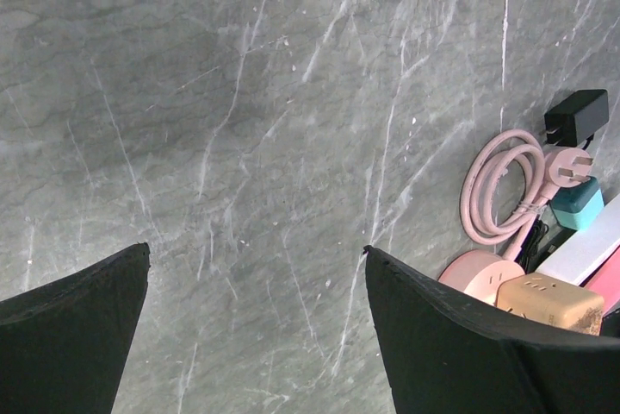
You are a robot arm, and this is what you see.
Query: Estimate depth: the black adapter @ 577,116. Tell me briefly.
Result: Around 32.9 cm.
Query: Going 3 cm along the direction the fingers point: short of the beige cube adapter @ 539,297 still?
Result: yes
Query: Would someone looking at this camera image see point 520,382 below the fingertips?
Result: Yes.
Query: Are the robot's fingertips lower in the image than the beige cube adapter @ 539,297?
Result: No.
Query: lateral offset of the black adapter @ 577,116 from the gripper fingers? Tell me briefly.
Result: Approximately 27.8 cm to the right.
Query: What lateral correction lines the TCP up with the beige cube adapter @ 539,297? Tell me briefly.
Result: For the beige cube adapter @ 539,297: 23.2 cm to the right.
